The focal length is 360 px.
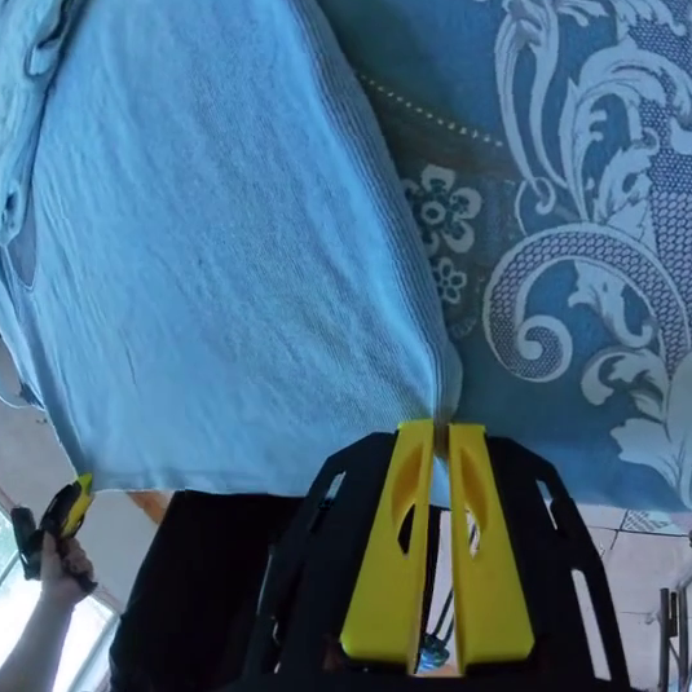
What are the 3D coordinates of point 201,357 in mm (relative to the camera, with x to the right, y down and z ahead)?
(-121, 6, 302)

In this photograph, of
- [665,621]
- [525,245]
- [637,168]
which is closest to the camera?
[637,168]

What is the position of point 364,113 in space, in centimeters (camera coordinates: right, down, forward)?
(0.2, -10.4, 15.1)

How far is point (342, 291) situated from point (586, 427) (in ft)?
0.502

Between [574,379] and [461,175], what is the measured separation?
111mm

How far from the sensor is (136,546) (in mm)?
3291

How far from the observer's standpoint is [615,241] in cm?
12.4

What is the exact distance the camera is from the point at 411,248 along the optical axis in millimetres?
165

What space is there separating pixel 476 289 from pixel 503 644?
152mm

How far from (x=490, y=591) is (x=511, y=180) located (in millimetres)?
151

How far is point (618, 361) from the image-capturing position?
14.0cm

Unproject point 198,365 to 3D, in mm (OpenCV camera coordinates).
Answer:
(-126, 12, 309)

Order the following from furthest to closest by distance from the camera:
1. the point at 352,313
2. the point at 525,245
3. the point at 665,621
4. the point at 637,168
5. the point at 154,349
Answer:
the point at 665,621 > the point at 154,349 > the point at 352,313 > the point at 525,245 > the point at 637,168

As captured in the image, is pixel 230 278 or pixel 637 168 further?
pixel 230 278

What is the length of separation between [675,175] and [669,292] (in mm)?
51

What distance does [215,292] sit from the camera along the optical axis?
0.856ft

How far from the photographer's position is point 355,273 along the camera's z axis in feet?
0.641

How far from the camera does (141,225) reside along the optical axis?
0.273m

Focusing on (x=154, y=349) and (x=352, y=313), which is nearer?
(x=352, y=313)

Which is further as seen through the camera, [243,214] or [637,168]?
[243,214]

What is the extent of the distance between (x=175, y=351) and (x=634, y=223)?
33.6 centimetres

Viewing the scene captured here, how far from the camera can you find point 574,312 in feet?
0.478

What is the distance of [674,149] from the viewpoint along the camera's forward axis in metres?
0.095
